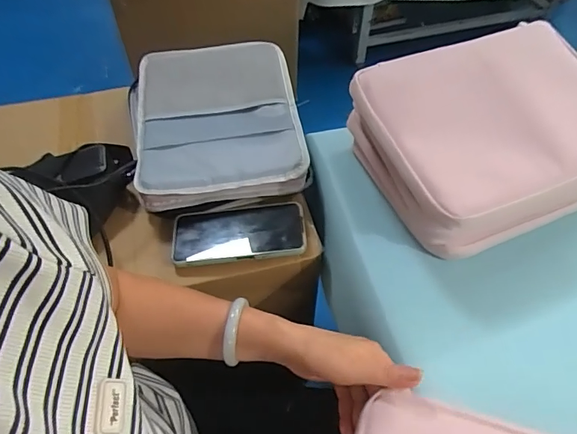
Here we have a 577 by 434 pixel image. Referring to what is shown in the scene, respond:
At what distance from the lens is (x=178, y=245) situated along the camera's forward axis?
52.9 centimetres

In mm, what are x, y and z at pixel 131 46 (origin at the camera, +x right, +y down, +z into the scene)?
(-470, -510, 1317)

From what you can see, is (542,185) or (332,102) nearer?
(542,185)

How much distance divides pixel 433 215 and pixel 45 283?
13.36 inches

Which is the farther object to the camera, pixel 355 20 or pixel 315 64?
pixel 355 20

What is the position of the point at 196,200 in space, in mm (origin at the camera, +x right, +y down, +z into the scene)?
(-115, -20, 553)

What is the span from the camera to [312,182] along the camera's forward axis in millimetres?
619

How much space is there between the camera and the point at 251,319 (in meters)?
0.42

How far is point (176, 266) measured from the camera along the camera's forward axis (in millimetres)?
520

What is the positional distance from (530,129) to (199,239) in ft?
1.26

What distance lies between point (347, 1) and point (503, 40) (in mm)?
1189

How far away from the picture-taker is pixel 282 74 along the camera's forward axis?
0.64 metres

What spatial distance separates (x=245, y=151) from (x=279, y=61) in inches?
6.69

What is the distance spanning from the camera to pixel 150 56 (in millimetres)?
660

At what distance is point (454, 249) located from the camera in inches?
19.19

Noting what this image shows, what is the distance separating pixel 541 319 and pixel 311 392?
31.3cm

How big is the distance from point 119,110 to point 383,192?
43.4cm

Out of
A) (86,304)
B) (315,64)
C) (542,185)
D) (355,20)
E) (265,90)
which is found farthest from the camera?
(355,20)

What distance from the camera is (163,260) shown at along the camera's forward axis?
1.762 feet

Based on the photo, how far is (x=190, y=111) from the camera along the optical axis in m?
0.61

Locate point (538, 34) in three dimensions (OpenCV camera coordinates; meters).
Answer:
(0.300, -0.219, 0.530)

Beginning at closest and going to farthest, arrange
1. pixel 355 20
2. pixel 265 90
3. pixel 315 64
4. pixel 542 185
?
pixel 542 185 < pixel 265 90 < pixel 315 64 < pixel 355 20

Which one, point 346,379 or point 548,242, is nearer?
point 346,379
